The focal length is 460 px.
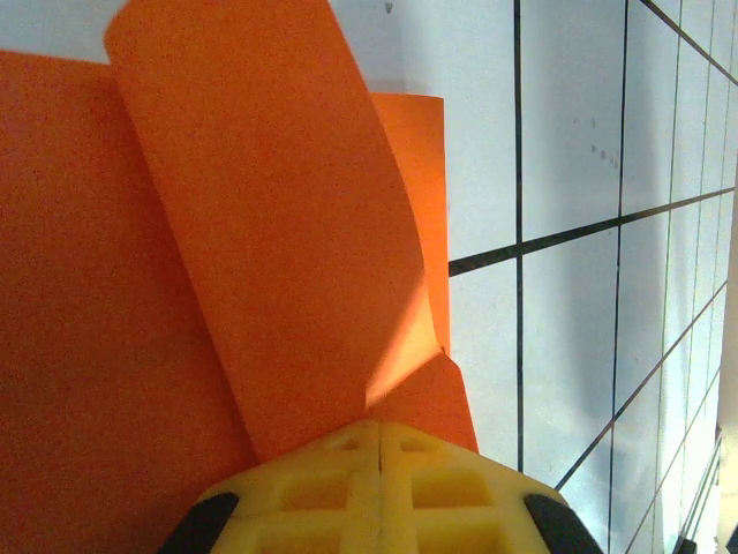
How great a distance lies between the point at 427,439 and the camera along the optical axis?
82 mm

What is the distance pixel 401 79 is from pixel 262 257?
0.052 meters

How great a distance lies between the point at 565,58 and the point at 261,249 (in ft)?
0.449

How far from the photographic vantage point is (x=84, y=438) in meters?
0.059

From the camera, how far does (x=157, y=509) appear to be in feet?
0.219

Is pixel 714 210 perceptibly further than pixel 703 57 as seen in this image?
Yes

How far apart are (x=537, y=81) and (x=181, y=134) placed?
4.68 inches

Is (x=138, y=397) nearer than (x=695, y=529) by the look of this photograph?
Yes

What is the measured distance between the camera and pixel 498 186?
0.129m

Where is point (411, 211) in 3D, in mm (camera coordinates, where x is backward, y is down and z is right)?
(-94, -14, 9)

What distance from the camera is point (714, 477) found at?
55.7 cm

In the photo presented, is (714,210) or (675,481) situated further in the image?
(714,210)

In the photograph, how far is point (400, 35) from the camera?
9.5cm

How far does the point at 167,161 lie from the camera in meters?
0.061

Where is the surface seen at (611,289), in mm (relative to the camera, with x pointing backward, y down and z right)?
(-210, 4, 114)

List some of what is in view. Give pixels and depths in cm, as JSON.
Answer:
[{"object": "orange sheet", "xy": [265, 231], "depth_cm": 7.2}]

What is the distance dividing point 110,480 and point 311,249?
0.147ft

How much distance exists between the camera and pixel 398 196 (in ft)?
0.299
